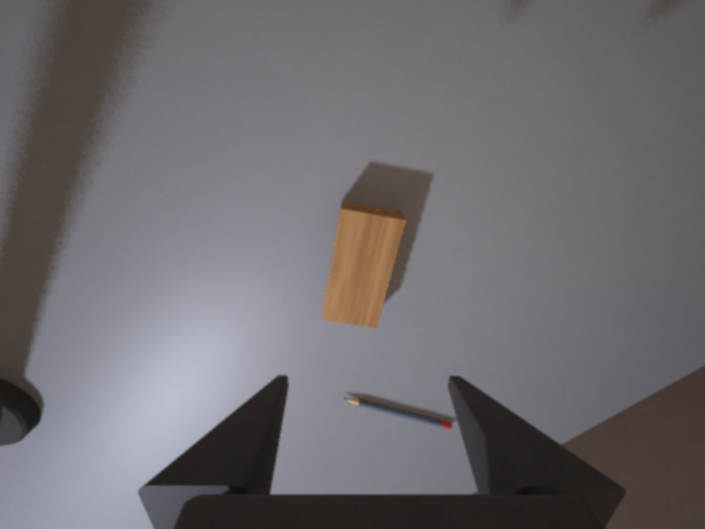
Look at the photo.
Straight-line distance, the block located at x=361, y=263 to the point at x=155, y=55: 0.198 metres.
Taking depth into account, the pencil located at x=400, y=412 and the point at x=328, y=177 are 0.259 metres apart.
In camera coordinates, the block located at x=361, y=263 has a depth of 0.242 metres.
